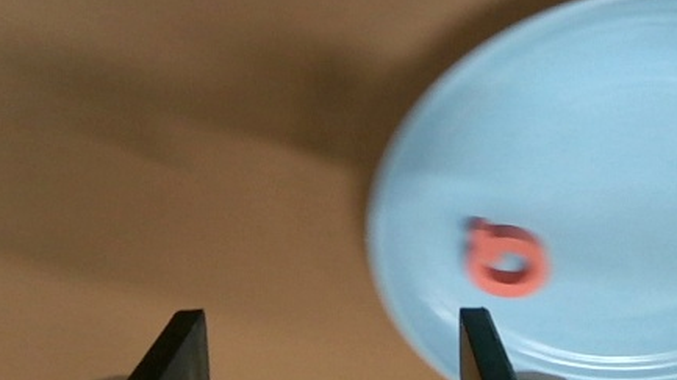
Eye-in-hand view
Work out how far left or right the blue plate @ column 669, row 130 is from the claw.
It comes to 4.6 in right.
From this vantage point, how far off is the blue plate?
I'd estimate 8.4 in.
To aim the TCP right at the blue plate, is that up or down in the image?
Up, in its own frame.
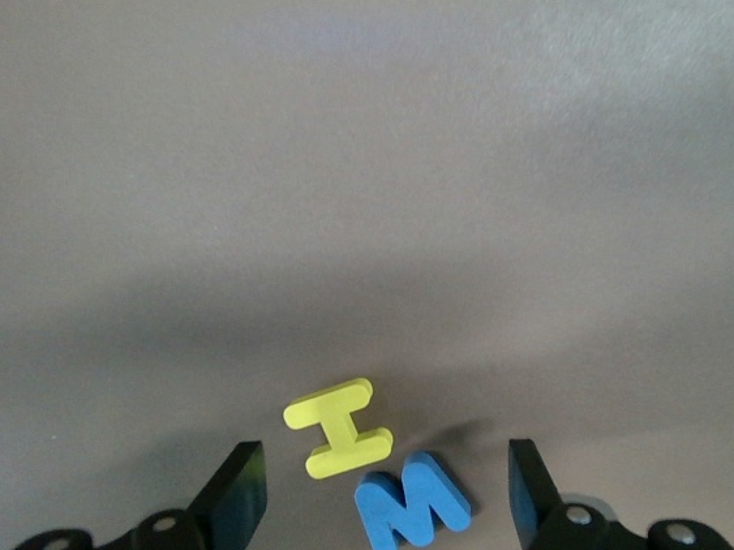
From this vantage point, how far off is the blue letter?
I'd estimate 7.1 in.
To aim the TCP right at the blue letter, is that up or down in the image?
Down, in its own frame.
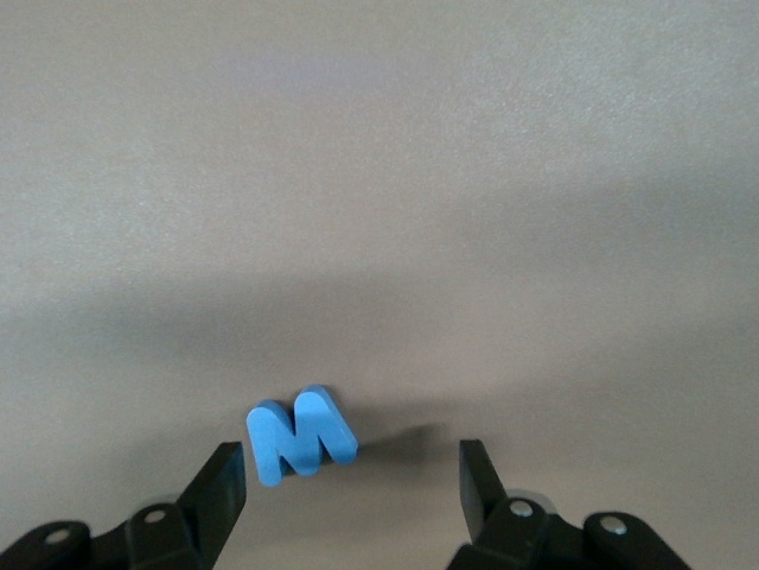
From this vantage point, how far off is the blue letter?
I'd estimate 6.7 in.
